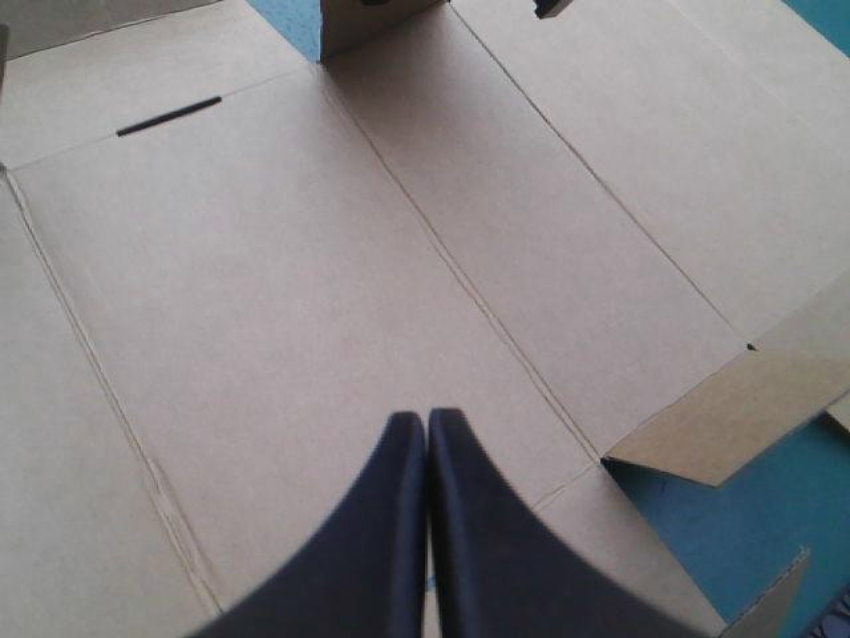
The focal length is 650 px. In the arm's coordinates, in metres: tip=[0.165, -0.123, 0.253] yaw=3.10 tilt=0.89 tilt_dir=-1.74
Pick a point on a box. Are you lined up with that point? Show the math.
Box: at (399, 241)
Going straight down, the gripper lands at: (364, 578)
Error right in the image ≈ 0.017 m
Error up in the image ≈ 0.171 m
Image right, in the arm's axes = (cos(yaw), sin(yaw)) = (cos(3.10), sin(3.10)) = (-0.999, 0.042)
Image up, in the arm's axes = (-sin(yaw), cos(yaw)) = (-0.042, -0.999)
Move = error right * image right + error up * image up = 0.017 * (-0.999, 0.042) + 0.171 * (-0.042, -0.999) = (-0.024, -0.170) m
New position = tip + move = (0.165, -0.123) + (-0.024, -0.170) = (0.141, -0.293) m
Length of the move = sqrt((-0.024)^2 + (-0.170)^2) = 0.172 m
Lined up (within 0.02 m)? 0.172 >= 0.02, so no
